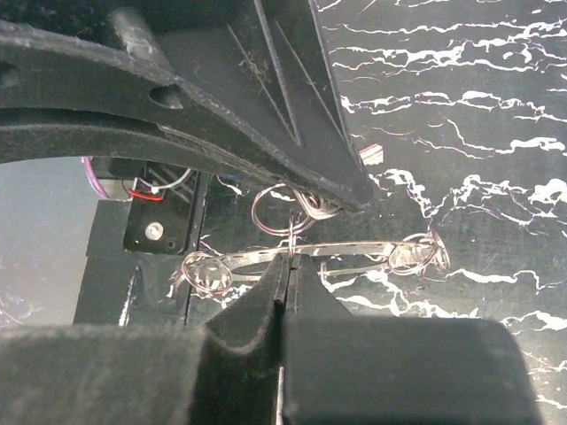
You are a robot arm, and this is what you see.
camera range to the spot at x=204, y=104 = 99 mm
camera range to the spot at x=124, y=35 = 92 mm
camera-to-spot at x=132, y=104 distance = 98 mm
